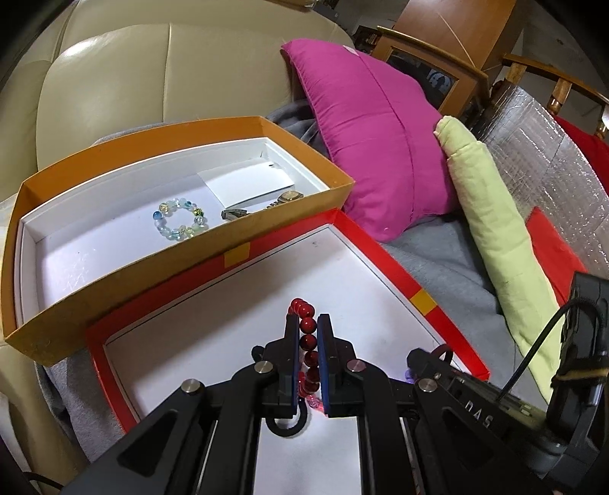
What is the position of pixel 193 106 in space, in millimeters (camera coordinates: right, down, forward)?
(-163, -229, 262)

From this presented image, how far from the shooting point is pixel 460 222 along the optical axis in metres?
0.378

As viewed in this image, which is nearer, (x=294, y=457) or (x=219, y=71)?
(x=294, y=457)

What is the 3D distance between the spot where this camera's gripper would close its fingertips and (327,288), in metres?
0.089

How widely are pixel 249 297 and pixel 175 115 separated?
28.2cm

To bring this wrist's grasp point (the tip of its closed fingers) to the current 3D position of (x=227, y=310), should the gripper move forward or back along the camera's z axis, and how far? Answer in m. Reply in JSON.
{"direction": "forward", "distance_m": 0.044}

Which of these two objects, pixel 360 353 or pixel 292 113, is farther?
pixel 292 113

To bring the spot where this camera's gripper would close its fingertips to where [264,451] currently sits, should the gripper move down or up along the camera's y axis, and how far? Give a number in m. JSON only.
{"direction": "down", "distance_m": 0.091}

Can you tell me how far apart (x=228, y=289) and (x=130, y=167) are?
0.559ft

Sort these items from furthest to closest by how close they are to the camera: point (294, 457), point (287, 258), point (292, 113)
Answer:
point (292, 113) > point (287, 258) > point (294, 457)

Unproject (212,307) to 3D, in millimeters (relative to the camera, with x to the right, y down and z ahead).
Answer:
(-72, 36, 172)

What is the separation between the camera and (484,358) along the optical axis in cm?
23.6

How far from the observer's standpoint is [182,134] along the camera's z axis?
0.787ft

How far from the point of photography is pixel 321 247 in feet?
0.812

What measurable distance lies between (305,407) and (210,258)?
0.422 ft

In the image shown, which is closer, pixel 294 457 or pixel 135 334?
pixel 294 457

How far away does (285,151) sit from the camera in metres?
0.287

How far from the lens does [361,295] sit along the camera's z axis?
0.223m

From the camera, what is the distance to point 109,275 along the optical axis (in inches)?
3.99

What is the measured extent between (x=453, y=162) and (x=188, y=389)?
42.1 cm

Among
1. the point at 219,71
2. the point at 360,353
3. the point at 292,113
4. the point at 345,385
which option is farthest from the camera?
the point at 292,113

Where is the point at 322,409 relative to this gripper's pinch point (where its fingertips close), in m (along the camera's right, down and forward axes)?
(0.013, 0.069, 0.011)

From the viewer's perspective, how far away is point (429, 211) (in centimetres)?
35.4

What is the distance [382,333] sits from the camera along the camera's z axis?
0.664ft

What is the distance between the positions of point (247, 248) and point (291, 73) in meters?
0.383

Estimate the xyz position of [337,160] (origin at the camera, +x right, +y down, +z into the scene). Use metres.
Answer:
(0.044, -0.134, 0.287)
